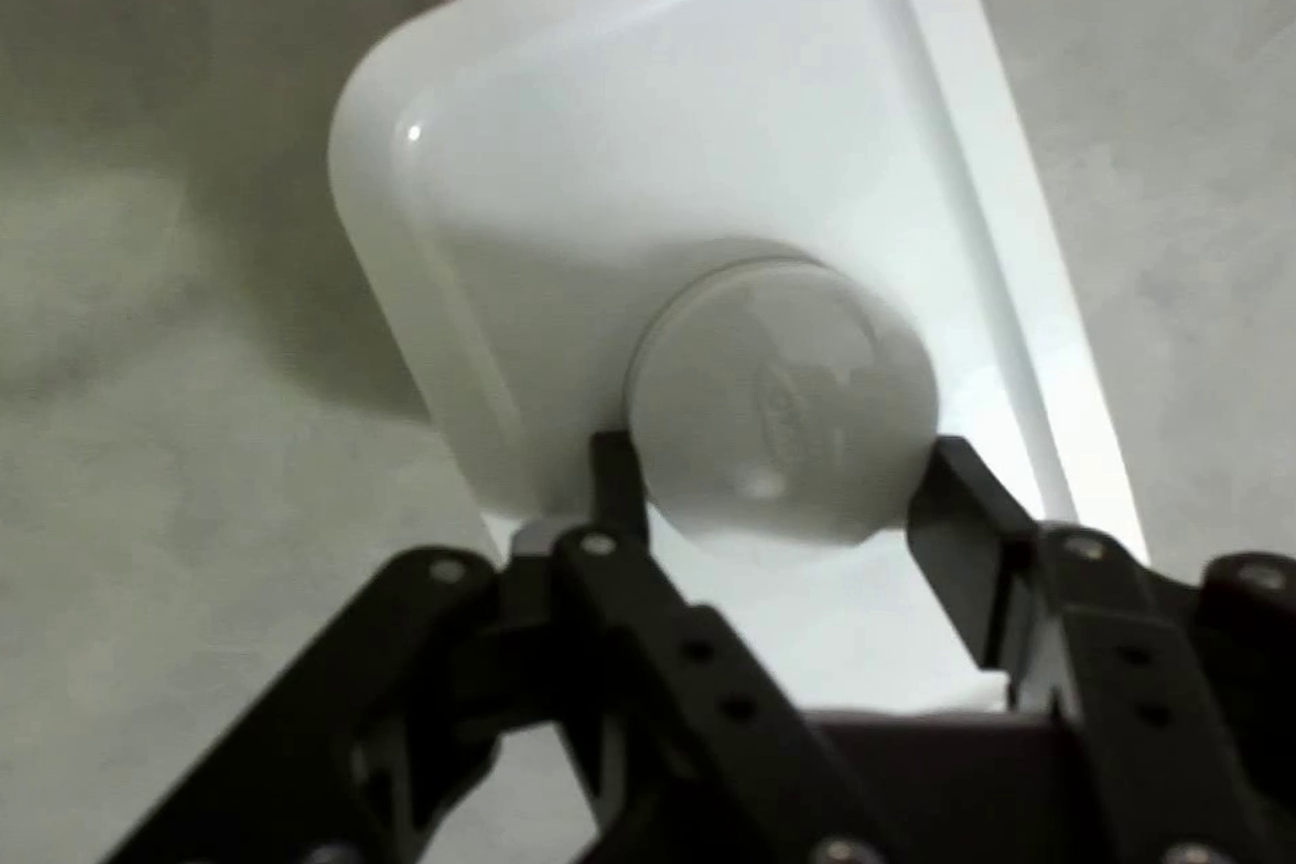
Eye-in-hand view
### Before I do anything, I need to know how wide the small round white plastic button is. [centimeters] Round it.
5 centimetres

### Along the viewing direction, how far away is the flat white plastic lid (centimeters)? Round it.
15 centimetres

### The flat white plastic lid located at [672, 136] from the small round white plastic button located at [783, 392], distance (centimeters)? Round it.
4 centimetres

